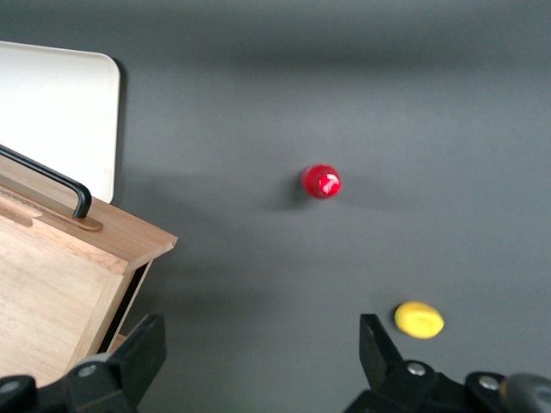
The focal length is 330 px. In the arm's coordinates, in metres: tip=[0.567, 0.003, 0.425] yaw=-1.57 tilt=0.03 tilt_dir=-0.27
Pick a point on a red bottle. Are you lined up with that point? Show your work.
Red bottle: pixel (320, 181)
Going straight down, the gripper lands at: (273, 211)
Offset right in the picture ≈ 0.064 m
Offset up in the picture ≈ 0.056 m
Picture right, in the arm's axes = (cos(yaw), sin(yaw)) = (cos(-1.57), sin(-1.57)) = (0.001, -1.000)
Picture up, in the arm's axes = (-sin(yaw), cos(yaw)) = (1.000, 0.001)
Move = offset right × picture right + offset up × picture up = 0.064 × (0.001, -1.000) + 0.056 × (1.000, 0.001) = (0.056, -0.064) m
New position = tip + move = (0.567, 0.003) + (0.056, -0.064) = (0.623, -0.061) m
Length of the move = √(0.056² + (-0.064)²) = 0.085 m
Lined up (within 0.02 m)? 0.085 ≥ 0.02, so no
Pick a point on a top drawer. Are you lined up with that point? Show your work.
Top drawer: pixel (51, 284)
Going straight down, the gripper lands at: (273, 211)
Offset right in the picture ≈ -0.258 m
Offset up in the picture ≈ -0.055 m
Picture right, in the arm's axes = (cos(yaw), sin(yaw)) = (cos(-1.57), sin(-1.57)) = (0.001, -1.000)
Picture up, in the arm's axes = (-sin(yaw), cos(yaw)) = (1.000, 0.001)
Move = offset right × picture right + offset up × picture up = -0.258 × (0.001, -1.000) + (-0.055) × (1.000, 0.001) = (-0.055, 0.258) m
New position = tip + move = (0.567, 0.003) + (-0.055, 0.258) = (0.512, 0.261) m
Length of the move = √((-0.055)² + 0.258²) = 0.264 m
Lined up (within 0.02 m)? 0.264 ≥ 0.02, so no
